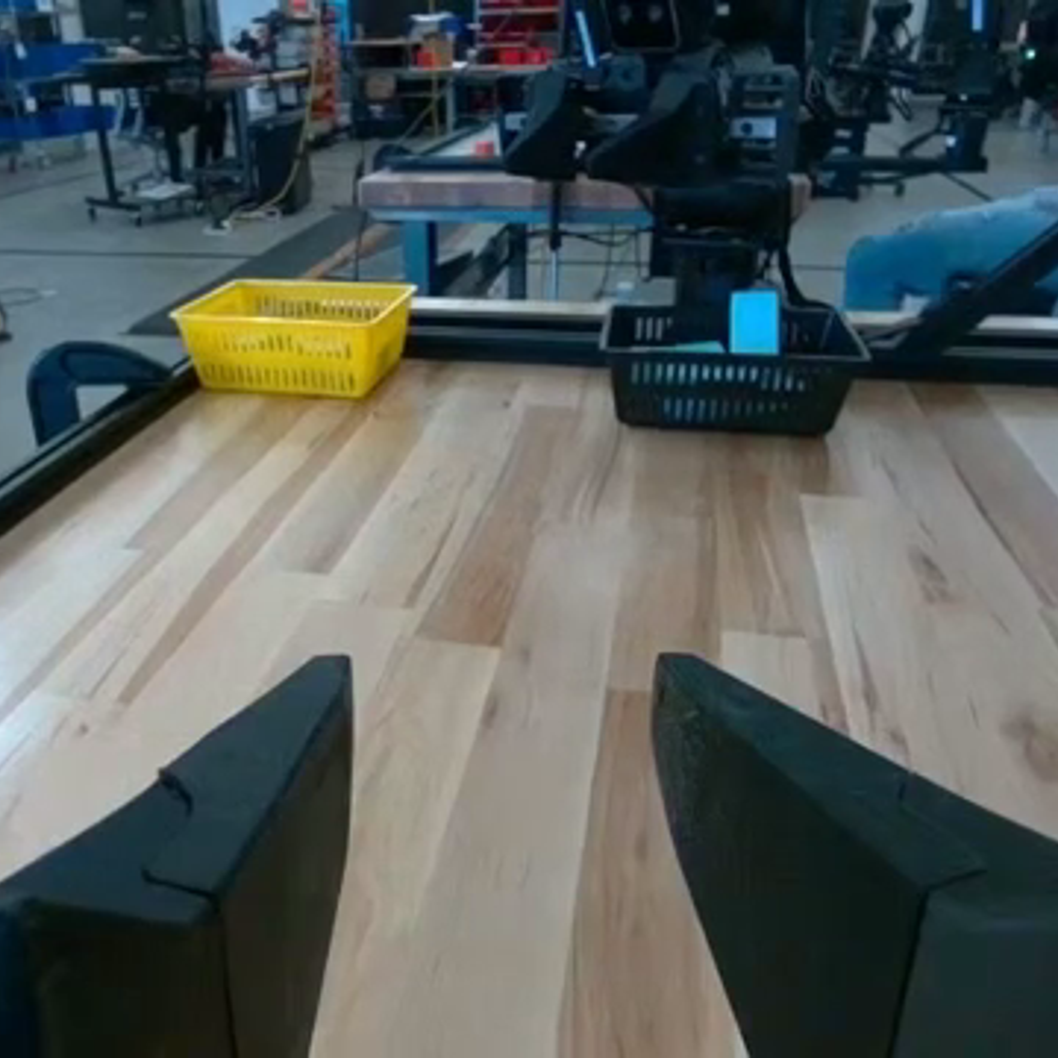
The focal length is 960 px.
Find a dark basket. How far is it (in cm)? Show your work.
Position in the image: (680, 392)
Endpoints: (612, 370), (853, 370)
Apparent size = 853 − 612 = 241 px
Real size ≈ 13.7 cm
Depth = focal length × real size ÷ apparent size = 960 × 13.7 ÷ 241 = 54.6 cm
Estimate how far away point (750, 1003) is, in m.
0.083
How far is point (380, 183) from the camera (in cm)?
87.4
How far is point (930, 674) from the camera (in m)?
0.366
